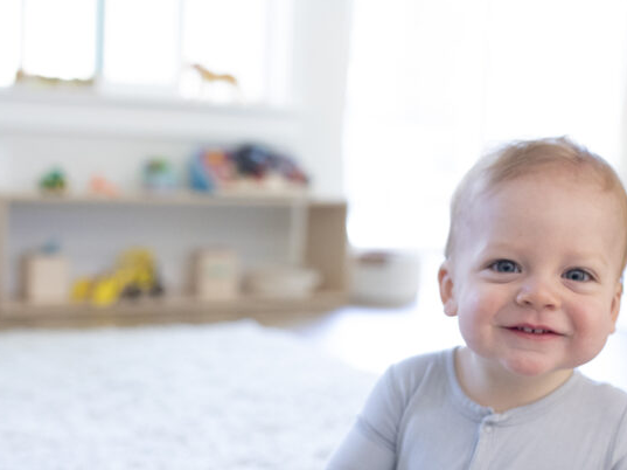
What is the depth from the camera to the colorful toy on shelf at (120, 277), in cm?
362.5
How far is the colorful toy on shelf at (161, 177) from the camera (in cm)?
375.4
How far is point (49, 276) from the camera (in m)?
3.475
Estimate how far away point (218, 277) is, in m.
3.783
